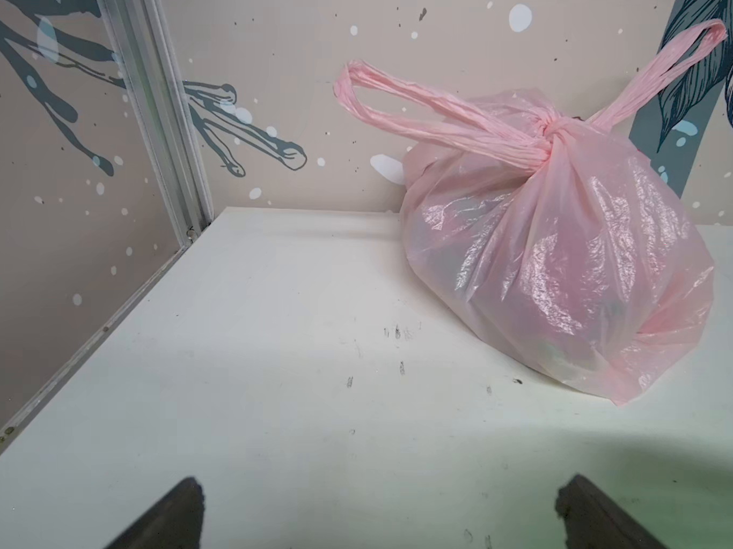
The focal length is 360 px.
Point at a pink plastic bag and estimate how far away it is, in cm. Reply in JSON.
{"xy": [552, 242], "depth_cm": 22.9}
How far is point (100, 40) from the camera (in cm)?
35.6
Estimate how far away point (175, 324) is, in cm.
30.7
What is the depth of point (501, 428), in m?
0.234
